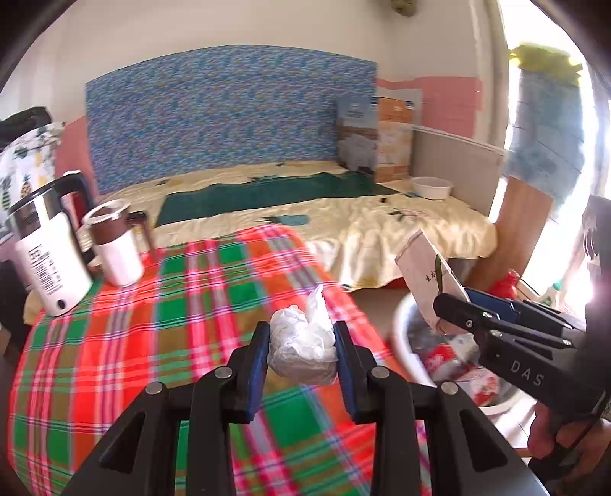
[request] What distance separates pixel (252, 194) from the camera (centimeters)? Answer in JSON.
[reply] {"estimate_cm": 96.7}
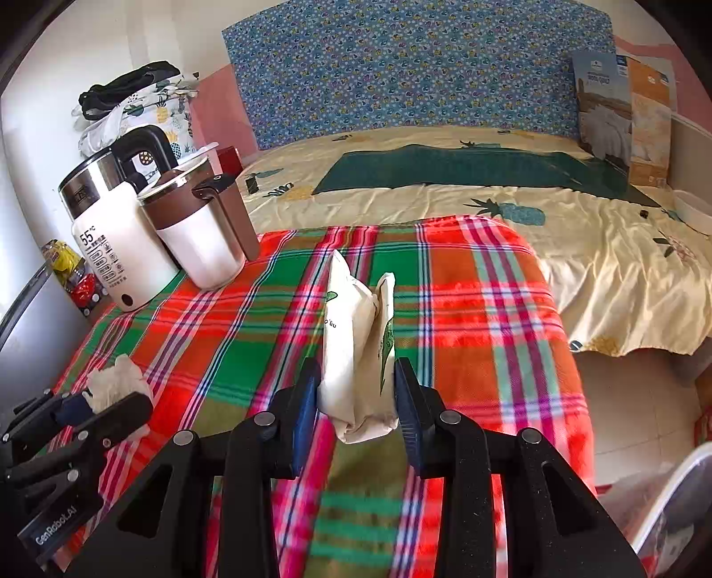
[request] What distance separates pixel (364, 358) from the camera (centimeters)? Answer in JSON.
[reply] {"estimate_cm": 11.8}
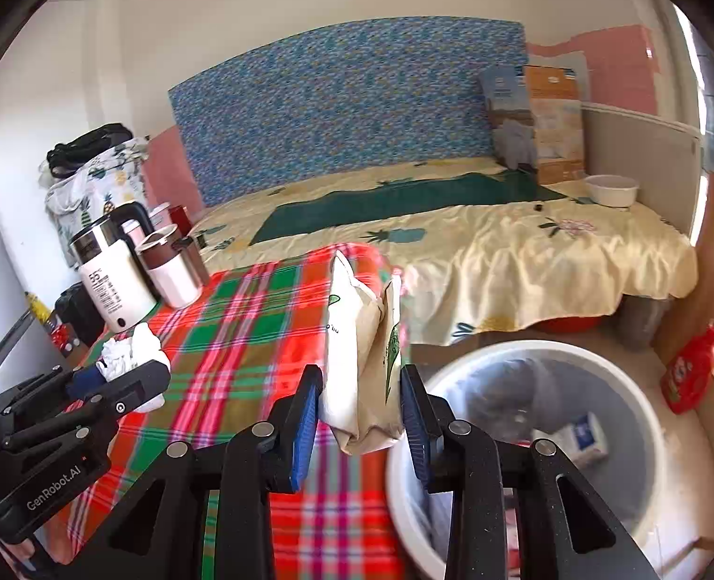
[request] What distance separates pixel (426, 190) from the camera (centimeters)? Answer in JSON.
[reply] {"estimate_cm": 102.6}
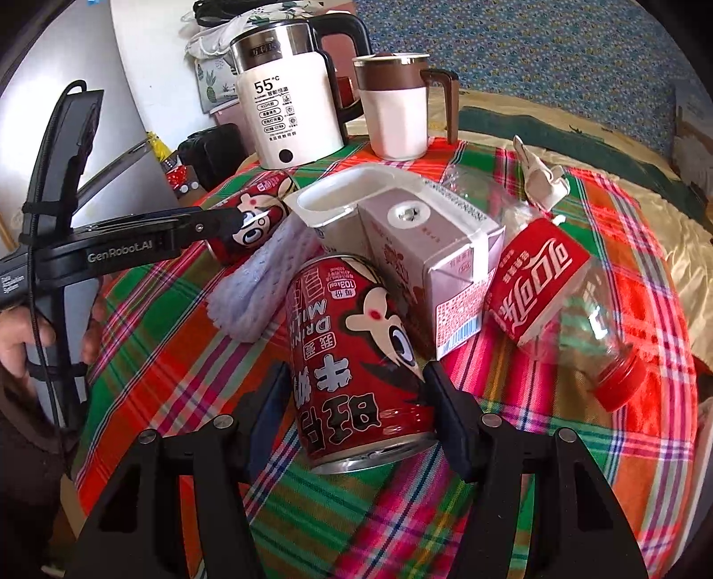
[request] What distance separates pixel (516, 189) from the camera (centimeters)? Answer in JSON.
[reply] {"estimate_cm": 22.5}
